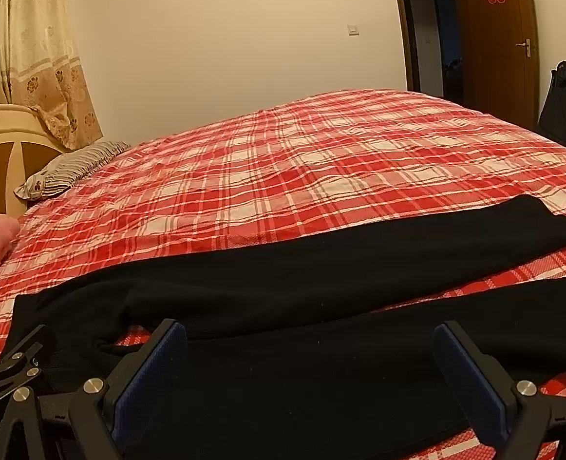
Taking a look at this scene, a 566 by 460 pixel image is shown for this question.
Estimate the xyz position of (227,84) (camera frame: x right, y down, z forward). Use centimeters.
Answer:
(-39.5, -99.1, 185.3)

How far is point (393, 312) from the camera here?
23.1cm

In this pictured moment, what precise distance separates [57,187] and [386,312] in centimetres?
120.9

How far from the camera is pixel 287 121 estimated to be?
1031 mm

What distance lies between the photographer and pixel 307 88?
197.1 cm

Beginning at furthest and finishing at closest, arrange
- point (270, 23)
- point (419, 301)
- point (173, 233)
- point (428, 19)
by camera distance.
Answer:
point (428, 19)
point (270, 23)
point (173, 233)
point (419, 301)

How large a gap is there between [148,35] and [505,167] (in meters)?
2.135

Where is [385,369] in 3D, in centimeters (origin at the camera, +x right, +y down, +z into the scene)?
(7.2, 10.0, 19.0)

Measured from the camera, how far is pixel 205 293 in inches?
11.05

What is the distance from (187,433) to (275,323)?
0.395 ft

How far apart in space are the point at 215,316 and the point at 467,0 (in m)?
2.930

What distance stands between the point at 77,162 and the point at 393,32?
2.257 meters

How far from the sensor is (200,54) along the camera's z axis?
5.673ft

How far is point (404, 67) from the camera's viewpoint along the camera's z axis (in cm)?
198.2

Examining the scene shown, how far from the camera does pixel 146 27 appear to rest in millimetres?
1544

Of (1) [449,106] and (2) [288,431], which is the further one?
(1) [449,106]

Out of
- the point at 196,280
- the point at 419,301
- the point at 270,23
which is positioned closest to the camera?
the point at 419,301

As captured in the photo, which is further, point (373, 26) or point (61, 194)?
point (373, 26)

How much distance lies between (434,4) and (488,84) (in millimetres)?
1851

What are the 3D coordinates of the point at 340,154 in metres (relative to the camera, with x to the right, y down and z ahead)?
(0.113, -0.153, 0.583)

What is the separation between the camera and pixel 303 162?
1.931 ft

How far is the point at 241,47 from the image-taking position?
1767 mm

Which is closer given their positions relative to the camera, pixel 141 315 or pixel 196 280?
pixel 141 315
